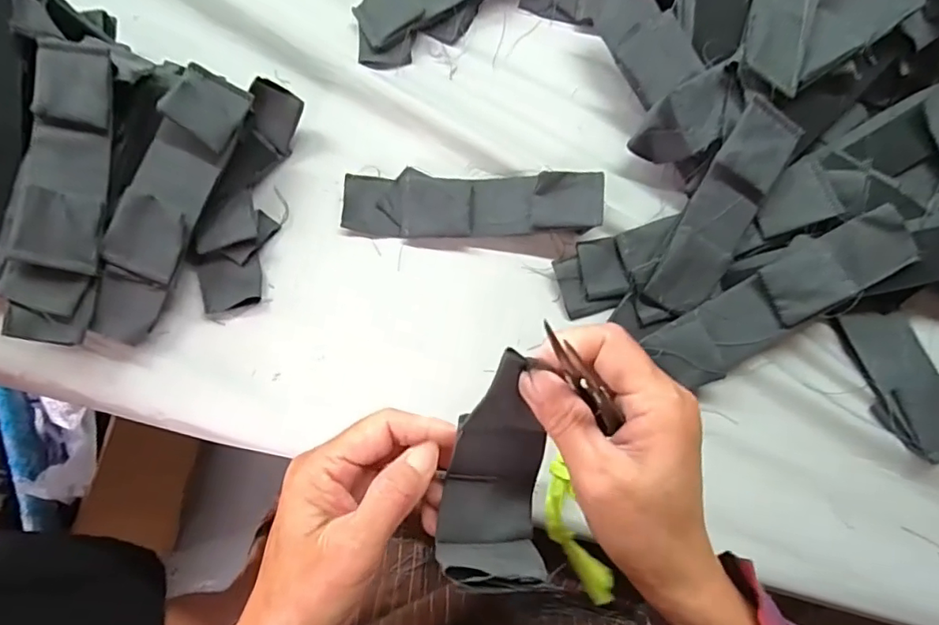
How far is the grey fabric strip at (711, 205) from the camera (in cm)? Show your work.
Opposite edges: (781, 111), (664, 311)
Actual size ≈ 15.9 cm
Apparent size = √((781 - 664)² + (311 - 111)²) = 232 px
Focal length ≈ 550 px
Distance from the camera = focal length · actual size / apparent size = 550 · 15.9 / 232 = 37.7 cm
